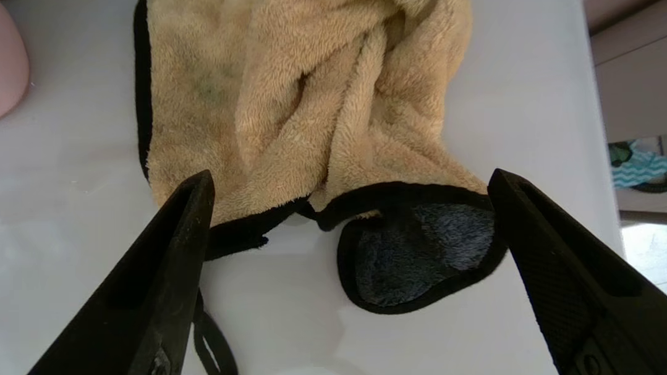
how far away is the spot at (26, 336) from the camera in this shot
=> approx. 16.4 centimetres
the depth at the spot at (431, 264)?
=> approx. 17.1 centimetres
For this image, is the camera closer to the spot at (48, 111) or not, when compared with the spot at (510, 308)?
=> yes
Could you tell me how far apart the spot at (263, 122) and the spot at (558, 323) really are?
=> approx. 11.0 centimetres
I need to know which of the spot at (246, 276) and the spot at (263, 122) is farther from the camera.
=> the spot at (246, 276)
the spot at (558, 323) further than 20 centimetres from cam
=> no
Length of the straight line joining the spot at (510, 308) and the spot at (48, 111)?
=> approx. 24.0 centimetres
I need the actual distance from the spot at (26, 336) to the spot at (246, 276), not the on-screen one.
=> approx. 9.5 centimetres
